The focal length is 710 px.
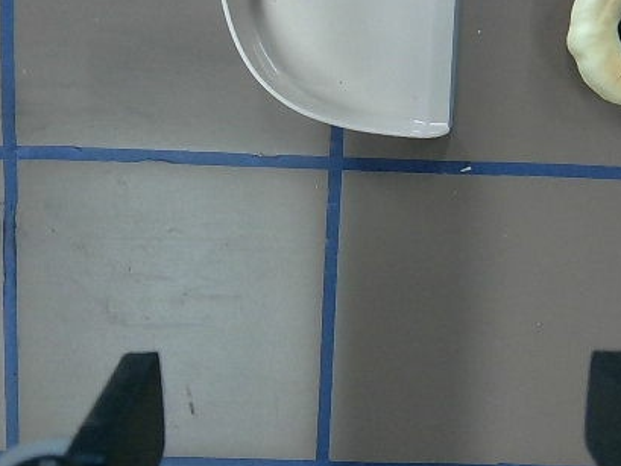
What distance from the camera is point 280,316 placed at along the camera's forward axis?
0.540 metres

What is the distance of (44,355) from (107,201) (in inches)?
5.06

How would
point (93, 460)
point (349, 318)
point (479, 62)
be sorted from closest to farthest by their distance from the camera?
point (93, 460) → point (479, 62) → point (349, 318)

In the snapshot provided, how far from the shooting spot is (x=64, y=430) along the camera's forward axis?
0.557 meters

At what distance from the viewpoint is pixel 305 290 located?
1.761 ft

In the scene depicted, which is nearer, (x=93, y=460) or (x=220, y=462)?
(x=93, y=460)

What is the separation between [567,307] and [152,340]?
314 millimetres

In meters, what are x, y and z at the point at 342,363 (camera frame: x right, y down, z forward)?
(0.024, 0.099, 0.547)

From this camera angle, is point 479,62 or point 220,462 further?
point 220,462

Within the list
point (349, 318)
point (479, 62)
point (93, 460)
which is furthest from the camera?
point (349, 318)

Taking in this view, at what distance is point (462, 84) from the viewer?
509 millimetres

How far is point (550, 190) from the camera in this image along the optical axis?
0.523 meters

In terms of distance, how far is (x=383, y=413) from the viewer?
1.819 ft

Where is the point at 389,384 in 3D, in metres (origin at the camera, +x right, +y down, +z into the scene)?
(0.060, 0.116, 0.550)

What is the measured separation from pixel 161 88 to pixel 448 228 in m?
0.234

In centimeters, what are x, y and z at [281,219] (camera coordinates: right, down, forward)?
(-2.1, -1.0, 52.7)

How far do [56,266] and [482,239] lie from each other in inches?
12.47

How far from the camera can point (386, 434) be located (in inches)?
21.96

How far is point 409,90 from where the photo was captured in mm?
505

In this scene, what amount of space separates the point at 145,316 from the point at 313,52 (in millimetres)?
233

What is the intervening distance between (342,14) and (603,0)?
0.177 meters

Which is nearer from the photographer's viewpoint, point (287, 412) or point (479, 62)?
point (479, 62)

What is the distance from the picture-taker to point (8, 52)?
19.88 inches
